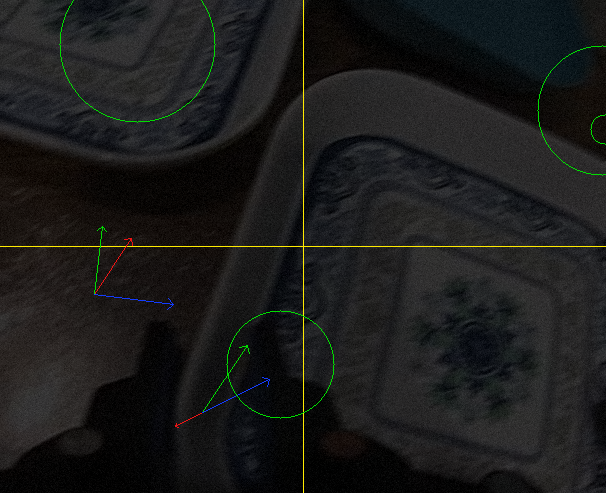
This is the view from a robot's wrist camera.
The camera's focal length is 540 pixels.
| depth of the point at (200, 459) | 114mm |
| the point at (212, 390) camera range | 121mm |
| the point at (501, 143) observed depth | 167mm |
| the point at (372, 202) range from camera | 158mm |
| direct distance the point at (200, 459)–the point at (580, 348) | 120mm |
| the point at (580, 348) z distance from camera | 155mm |
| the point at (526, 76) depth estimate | 173mm |
